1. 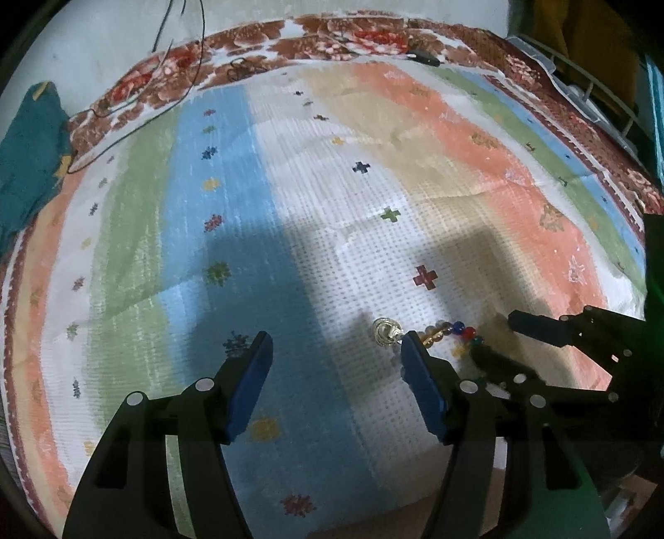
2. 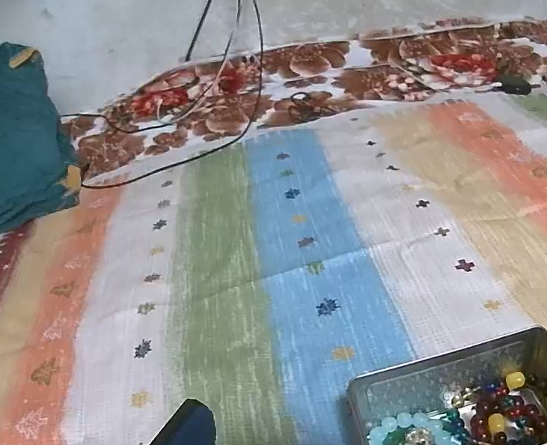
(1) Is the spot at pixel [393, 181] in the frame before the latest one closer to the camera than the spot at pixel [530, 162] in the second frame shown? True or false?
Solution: True.
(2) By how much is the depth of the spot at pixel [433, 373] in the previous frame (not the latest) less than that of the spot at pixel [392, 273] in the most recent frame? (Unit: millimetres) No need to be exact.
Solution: 361
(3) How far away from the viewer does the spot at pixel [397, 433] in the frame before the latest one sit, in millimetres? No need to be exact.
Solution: 135
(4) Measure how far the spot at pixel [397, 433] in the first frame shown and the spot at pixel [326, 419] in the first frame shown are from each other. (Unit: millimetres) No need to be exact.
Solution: 46
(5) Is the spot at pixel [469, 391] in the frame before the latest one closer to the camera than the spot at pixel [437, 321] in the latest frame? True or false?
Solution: True.
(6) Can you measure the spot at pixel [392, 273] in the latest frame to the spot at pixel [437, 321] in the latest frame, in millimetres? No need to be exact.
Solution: 80
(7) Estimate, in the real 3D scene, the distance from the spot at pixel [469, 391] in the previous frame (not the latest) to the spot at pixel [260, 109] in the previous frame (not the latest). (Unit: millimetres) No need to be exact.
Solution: 384
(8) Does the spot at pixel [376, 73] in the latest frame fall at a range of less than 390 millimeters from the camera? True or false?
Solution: False.
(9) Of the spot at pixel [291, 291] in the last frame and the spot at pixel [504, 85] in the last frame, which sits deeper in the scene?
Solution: spot at pixel [504, 85] in the last frame
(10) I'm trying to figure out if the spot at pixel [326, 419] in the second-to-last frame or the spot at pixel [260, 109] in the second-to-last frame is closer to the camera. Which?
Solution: spot at pixel [326, 419] in the second-to-last frame
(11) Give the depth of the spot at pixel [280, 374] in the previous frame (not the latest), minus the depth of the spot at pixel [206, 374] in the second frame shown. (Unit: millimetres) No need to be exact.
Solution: -236
